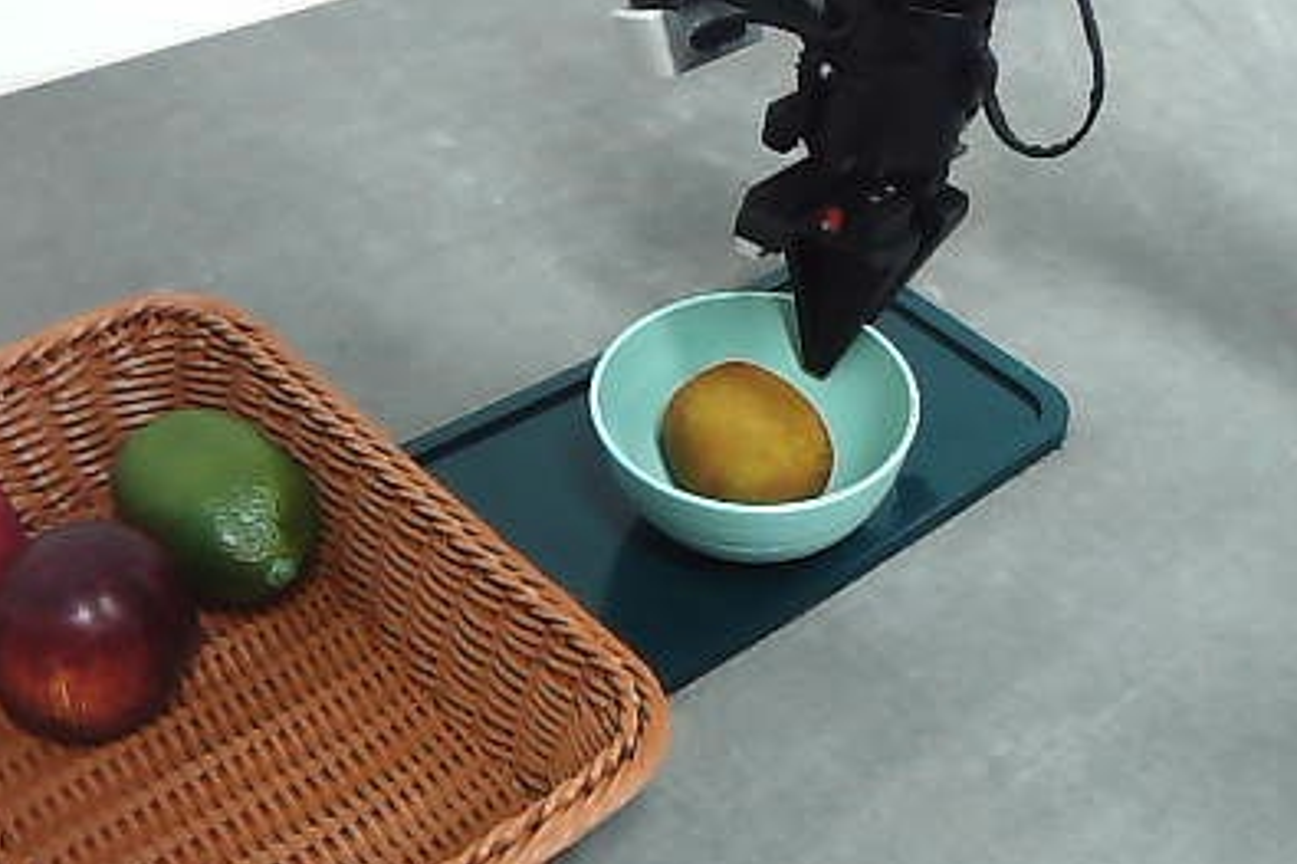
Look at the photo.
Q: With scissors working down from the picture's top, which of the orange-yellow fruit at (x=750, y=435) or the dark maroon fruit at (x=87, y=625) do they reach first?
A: the orange-yellow fruit
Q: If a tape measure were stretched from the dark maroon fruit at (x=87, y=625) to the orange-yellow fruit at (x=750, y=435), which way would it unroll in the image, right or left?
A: right
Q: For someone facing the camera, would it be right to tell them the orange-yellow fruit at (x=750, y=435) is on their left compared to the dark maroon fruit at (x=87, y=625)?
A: yes
